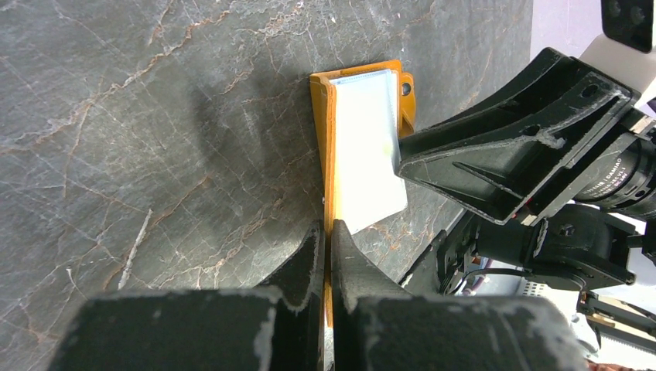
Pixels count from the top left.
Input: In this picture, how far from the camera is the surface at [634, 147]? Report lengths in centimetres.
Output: Looks like 20.6cm.
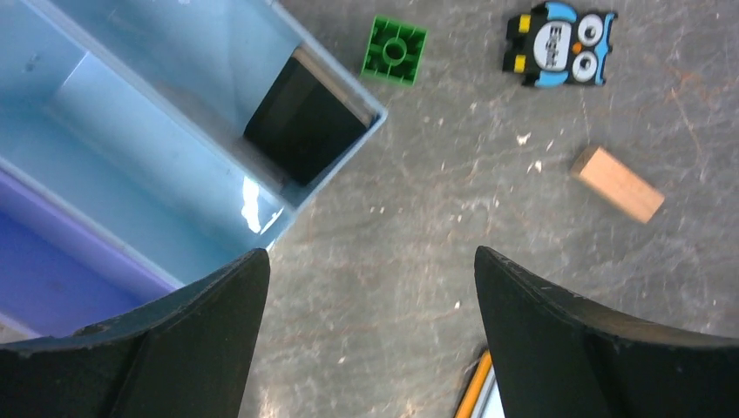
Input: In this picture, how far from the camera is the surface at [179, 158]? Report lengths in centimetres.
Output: Looks like 25.7cm.
